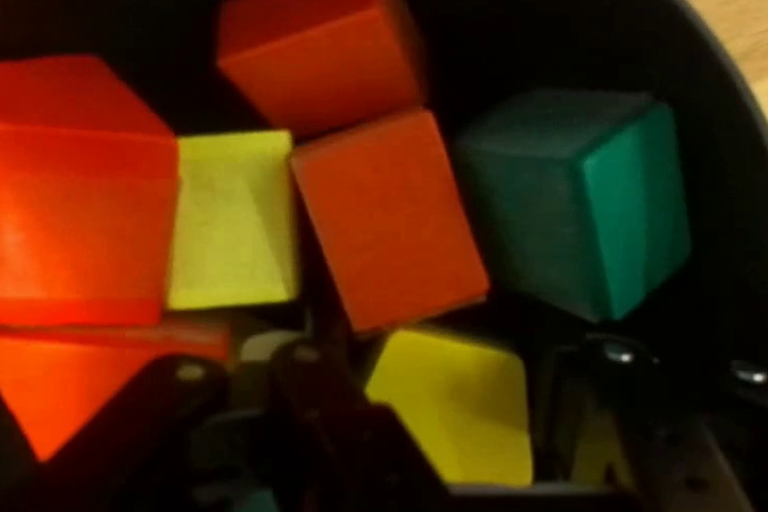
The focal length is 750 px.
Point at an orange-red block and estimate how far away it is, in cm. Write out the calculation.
Position in the image: (319, 43)
Edges: (235, 85), (412, 20)
Size in pixels = sqrt((412 - 235)^2 + (85 - 20)^2) = 189 px
Real size ≈ 3.5 cm
Depth = focal length * real size / size in pixels = 750 * 3.5 / 189 = 13.9 cm
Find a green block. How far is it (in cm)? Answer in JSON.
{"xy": [565, 158], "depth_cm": 12.2}
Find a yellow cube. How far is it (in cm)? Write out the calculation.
Position in the image: (236, 241)
Edges: (224, 135), (234, 305)
Size in pixels = sqrt((234 - 224)^2 + (305 - 135)^2) = 170 px
Real size ≈ 3.3 cm
Depth = focal length * real size / size in pixels = 750 * 3.3 / 170 = 14.6 cm
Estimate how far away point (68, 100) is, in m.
0.138
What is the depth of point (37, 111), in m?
0.133
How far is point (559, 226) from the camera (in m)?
0.131
